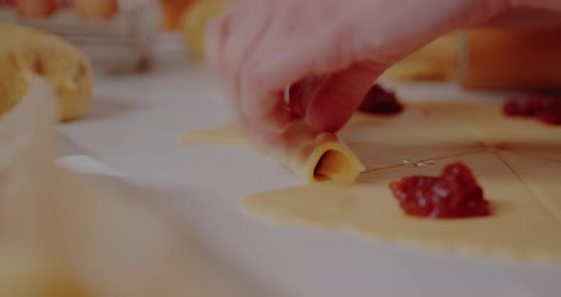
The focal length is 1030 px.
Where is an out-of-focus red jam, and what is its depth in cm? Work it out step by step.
Position in the image: (442, 194)
Endpoints: (393, 192), (482, 195)
Size in pixels = sqrt((482 - 393)**2 + (195 - 192)**2) = 89 px
Actual size ~ 3.9 cm
Depth = focal length * actual size / size in pixels = 1030 * 3.9 / 89 = 45.1 cm
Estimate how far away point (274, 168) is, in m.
0.52
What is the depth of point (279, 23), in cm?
46.6
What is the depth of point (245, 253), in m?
0.42
